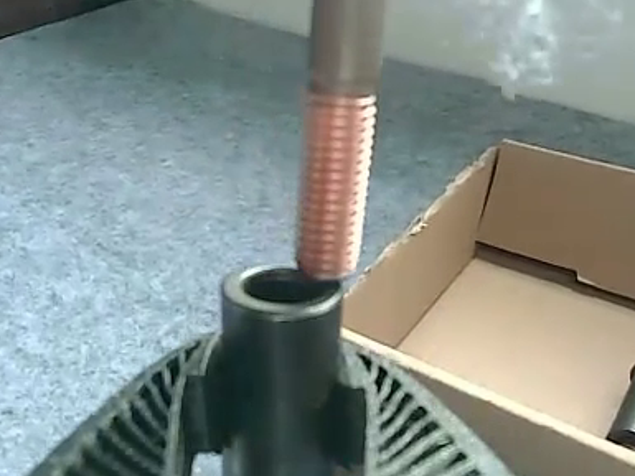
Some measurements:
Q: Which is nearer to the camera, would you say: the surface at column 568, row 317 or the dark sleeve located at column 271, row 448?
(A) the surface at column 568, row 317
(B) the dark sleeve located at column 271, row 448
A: (B)
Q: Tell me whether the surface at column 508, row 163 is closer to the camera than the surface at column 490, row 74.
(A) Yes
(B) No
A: (A)
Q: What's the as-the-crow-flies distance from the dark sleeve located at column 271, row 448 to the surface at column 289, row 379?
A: 12mm
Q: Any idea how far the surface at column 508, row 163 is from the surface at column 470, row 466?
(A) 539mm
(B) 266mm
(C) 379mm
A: (B)
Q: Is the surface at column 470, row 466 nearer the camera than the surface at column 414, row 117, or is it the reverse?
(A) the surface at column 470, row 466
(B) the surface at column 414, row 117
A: (A)
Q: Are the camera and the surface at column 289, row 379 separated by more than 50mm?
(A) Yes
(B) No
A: (A)
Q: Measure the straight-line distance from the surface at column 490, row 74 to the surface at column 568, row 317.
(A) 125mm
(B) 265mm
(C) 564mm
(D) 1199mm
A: (B)
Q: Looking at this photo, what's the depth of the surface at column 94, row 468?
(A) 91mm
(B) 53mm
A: (A)
